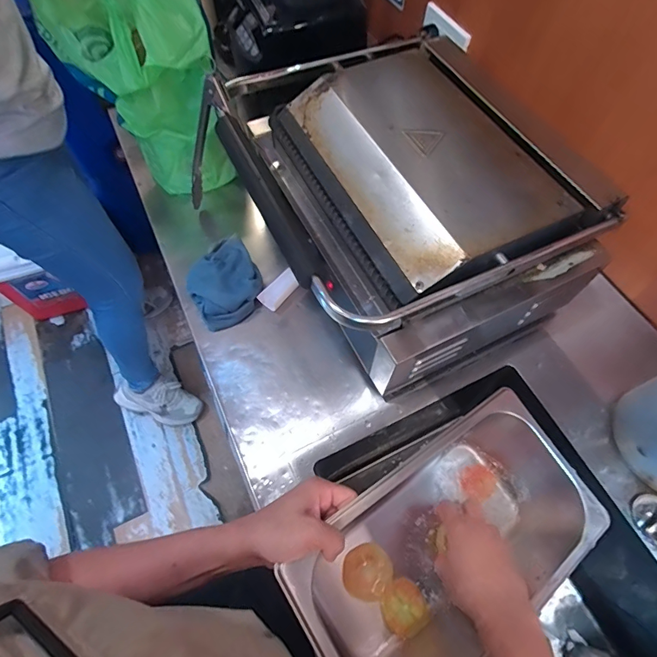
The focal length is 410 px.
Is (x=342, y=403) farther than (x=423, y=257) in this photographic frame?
Yes

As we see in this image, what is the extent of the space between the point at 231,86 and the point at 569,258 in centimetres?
47.4

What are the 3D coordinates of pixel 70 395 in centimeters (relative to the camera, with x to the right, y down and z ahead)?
(-87.3, 22.5, 137.3)

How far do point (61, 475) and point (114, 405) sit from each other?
9.70 inches

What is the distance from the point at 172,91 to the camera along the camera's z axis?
568 mm

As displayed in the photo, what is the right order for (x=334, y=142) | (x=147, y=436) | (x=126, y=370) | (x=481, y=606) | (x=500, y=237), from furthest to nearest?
(x=147, y=436) → (x=126, y=370) → (x=334, y=142) → (x=500, y=237) → (x=481, y=606)

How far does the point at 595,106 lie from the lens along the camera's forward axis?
538mm

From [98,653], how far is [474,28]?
2.932 ft

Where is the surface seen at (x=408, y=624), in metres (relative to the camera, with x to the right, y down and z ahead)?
(0.082, 0.304, 0.418)

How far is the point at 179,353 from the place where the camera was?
4.764 ft

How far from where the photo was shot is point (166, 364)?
4.729 feet

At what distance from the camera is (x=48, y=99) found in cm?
68.8

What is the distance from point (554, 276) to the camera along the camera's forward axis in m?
0.48

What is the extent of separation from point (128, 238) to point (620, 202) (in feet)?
4.61

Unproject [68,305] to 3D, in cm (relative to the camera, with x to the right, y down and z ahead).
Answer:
(-95.3, -8.4, 148.7)

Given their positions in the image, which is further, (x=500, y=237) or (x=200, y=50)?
(x=200, y=50)

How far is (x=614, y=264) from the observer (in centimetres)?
59.7

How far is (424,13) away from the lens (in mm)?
744

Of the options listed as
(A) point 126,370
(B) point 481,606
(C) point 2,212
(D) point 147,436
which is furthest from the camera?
(D) point 147,436

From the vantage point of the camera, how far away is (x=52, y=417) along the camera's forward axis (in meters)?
1.34

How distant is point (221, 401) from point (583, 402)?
0.47m

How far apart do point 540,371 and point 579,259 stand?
0.15 m

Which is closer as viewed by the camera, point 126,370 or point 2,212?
point 2,212
